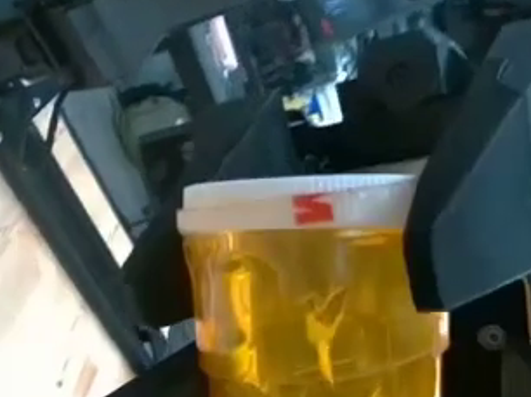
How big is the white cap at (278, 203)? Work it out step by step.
Physical span ≈ 3.5 cm
Endpoints: (182, 206), (411, 200)
Span in the image = √((411 - 182)² + (206 - 200)²) = 229 px
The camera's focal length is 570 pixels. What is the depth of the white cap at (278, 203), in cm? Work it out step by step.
Distance from the camera = focal length × physical span / span in the image = 570 × 3.5 / 229 = 8.7 cm
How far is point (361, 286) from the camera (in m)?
0.083
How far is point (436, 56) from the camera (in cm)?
15.1
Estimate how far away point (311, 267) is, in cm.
8.3
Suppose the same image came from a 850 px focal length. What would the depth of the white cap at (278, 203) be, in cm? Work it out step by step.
Distance from the camera = focal length × physical span / span in the image = 850 × 3.5 / 229 = 13.0 cm
